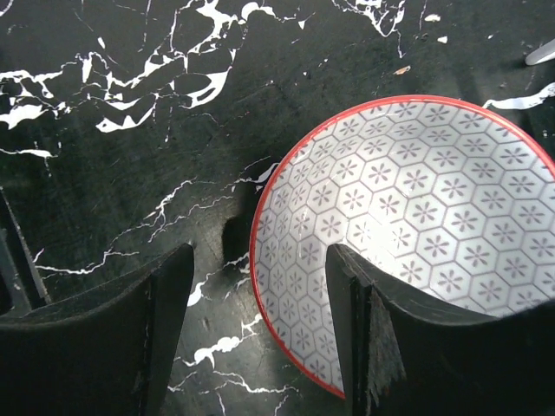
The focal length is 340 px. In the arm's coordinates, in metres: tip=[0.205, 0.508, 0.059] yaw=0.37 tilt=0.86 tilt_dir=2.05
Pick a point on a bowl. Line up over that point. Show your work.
Bowl: at (449, 156)
Going straight down, the gripper lands at: (259, 249)
Gap right in the picture: about 0.079 m
Gap up in the picture: about 0.039 m
Picture right, in the arm's axes = (cos(yaw), sin(yaw)) = (cos(0.37), sin(0.37)) = (0.932, 0.362)
Picture up, in the arm's axes = (-sin(yaw), cos(yaw)) = (-0.362, 0.932)
Move = gap right * picture right + gap up * picture up = 0.079 * (0.932, 0.362) + 0.039 * (-0.362, 0.932) = (0.060, 0.065) m
Target = tip + move = (0.205, 0.508) + (0.060, 0.065) = (0.265, 0.573) m
Distance to move = sqrt(0.060^2 + 0.065^2) = 0.088 m
Lined up already (within 0.02 m)? 0.088 >= 0.02, so no
